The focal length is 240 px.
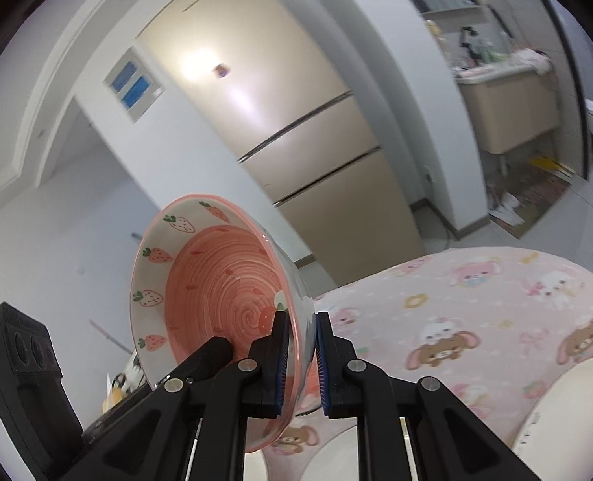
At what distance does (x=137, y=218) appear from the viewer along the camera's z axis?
268.3 cm

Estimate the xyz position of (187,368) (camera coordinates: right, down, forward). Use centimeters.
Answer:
(-6.2, 7.1, 11.2)

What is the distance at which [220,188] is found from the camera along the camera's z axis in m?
1.55

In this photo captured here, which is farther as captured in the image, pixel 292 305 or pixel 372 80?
pixel 372 80

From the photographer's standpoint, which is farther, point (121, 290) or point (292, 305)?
point (121, 290)

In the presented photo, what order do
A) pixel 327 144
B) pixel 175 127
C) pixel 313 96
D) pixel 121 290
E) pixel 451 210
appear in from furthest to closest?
pixel 121 290, pixel 175 127, pixel 451 210, pixel 327 144, pixel 313 96

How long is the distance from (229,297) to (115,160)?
3.67 metres

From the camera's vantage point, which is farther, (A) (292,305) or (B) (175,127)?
(B) (175,127)

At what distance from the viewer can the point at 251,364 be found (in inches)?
2.98

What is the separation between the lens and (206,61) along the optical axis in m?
0.69

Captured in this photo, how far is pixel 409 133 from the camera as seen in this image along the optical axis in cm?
116.2

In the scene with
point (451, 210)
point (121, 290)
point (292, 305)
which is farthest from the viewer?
point (121, 290)

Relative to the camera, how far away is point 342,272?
123.8 cm

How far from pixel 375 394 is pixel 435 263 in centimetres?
34.9

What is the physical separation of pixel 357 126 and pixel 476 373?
0.87 meters

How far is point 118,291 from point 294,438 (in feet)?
8.69

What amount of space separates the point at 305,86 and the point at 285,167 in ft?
1.11

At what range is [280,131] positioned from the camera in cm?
85.9

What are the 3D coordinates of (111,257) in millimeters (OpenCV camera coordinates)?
(-2094, 150, 2145)

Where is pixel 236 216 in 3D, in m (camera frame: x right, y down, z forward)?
(-0.028, -0.012, 0.111)

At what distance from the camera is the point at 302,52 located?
2.227 ft

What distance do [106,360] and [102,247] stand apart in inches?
49.13

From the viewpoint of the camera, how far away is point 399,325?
0.30 m
